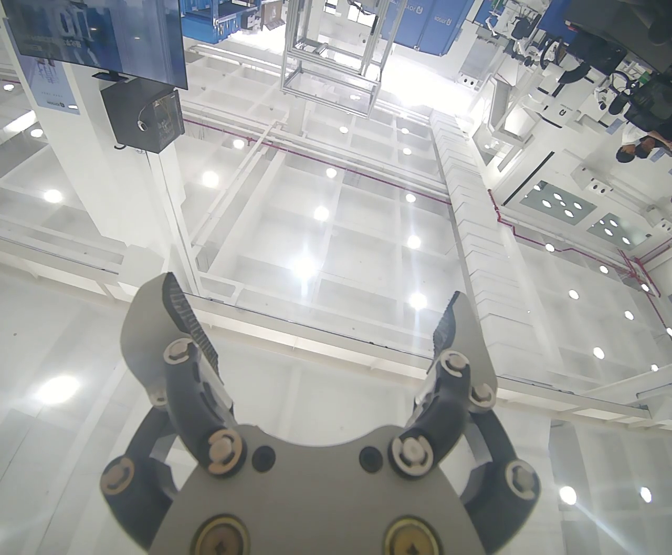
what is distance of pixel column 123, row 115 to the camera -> 1.221 m
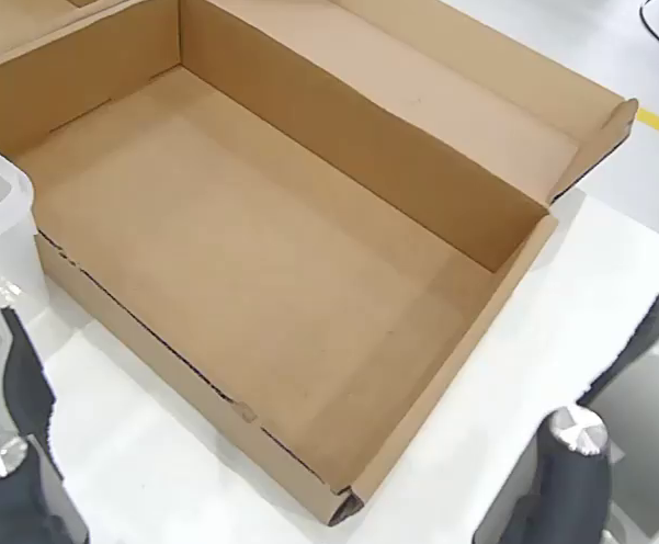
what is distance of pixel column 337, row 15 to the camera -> 0.499 m
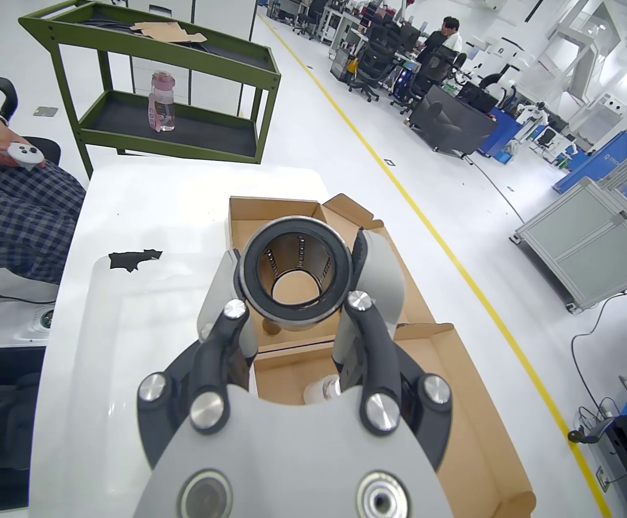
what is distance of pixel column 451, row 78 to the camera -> 3.457 m
